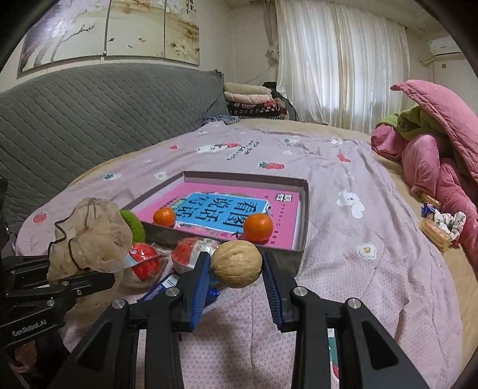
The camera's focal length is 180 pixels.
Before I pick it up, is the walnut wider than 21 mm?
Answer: yes
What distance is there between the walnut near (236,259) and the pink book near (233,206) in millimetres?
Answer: I'd say 230 mm.
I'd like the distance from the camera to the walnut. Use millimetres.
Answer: I'd estimate 107 mm.
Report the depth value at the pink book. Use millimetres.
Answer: Roughly 334 mm.
